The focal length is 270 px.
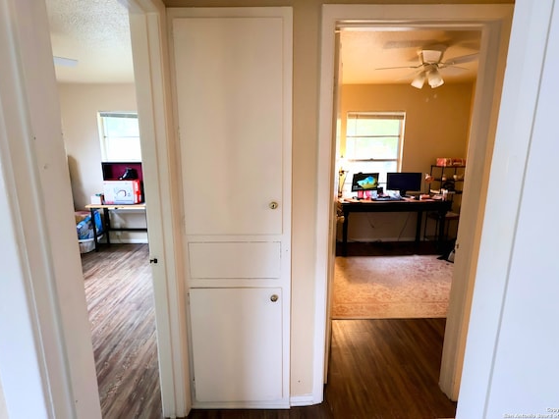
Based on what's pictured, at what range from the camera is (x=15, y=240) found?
0.43 metres

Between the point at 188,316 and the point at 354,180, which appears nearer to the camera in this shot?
the point at 188,316

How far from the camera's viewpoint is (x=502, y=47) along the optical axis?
1.40 m

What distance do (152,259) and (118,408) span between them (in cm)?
104

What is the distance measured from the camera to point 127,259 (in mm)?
3880

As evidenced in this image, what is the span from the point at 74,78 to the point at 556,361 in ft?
16.6

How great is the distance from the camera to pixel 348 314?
267 cm

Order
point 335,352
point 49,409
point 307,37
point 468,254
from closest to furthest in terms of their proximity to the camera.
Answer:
point 49,409 → point 307,37 → point 468,254 → point 335,352

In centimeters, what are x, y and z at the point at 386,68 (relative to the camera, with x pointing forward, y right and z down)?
(338, 131, -173)

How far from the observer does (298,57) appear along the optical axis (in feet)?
4.48

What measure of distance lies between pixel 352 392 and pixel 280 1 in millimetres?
2300

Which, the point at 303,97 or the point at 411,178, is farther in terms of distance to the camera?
the point at 411,178

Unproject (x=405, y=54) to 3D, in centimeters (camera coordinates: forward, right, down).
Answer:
(293, 133, -165)

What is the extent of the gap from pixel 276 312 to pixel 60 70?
388 centimetres

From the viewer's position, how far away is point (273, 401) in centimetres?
167

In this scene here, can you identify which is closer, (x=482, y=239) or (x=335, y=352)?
(x=482, y=239)

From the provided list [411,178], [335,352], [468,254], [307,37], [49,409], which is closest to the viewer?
[49,409]

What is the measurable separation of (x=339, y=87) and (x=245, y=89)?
54 cm

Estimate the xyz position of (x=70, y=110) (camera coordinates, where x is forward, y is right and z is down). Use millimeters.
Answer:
(4130, -3228, -1527)

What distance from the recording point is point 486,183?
1.51 metres

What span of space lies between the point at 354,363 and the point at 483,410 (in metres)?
1.67

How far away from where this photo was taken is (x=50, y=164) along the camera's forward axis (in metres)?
0.48

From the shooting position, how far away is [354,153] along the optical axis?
456 cm
